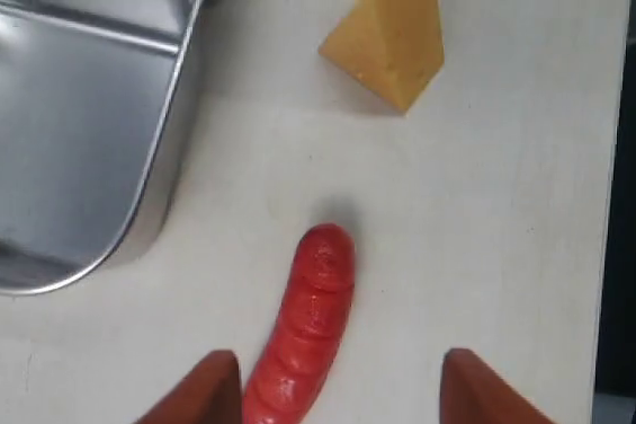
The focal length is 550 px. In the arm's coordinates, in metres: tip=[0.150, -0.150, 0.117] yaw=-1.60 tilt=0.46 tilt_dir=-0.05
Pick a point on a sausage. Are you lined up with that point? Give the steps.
Sausage: pixel (287, 378)
Going straight down, the gripper lands at: (336, 351)
Offset right in the picture ≈ -0.019 m
Offset up in the picture ≈ -0.010 m
Picture right, in the arm's axes = (cos(yaw), sin(yaw)) = (cos(-1.60), sin(-1.60)) = (-0.029, -1.000)
Picture up, in the arm's axes = (-sin(yaw), cos(yaw)) = (1.000, -0.029)
Move = offset right × picture right + offset up × picture up = -0.019 × (-0.029, -1.000) + (-0.010) × (1.000, -0.029) = (-0.009, 0.019) m
Target = tip + move = (0.150, -0.150) + (-0.009, 0.019) = (0.141, -0.131) m
Distance to move = √((-0.009)² + 0.019²) = 0.021 m
Lined up (within 0.02 m)? 0.021 ≥ 0.02, so no
